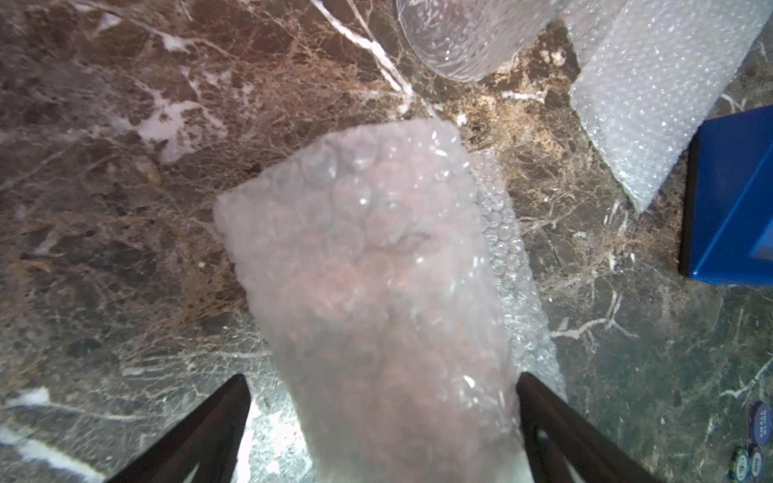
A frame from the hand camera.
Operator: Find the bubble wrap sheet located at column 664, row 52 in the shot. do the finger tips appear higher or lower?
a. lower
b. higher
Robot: a
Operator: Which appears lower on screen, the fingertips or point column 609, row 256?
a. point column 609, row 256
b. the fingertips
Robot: b
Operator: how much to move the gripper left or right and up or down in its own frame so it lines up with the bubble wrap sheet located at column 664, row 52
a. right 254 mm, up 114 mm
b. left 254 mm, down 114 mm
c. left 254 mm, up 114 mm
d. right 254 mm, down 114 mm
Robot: a
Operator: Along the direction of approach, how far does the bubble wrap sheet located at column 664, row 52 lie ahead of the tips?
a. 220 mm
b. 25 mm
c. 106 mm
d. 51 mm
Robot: a
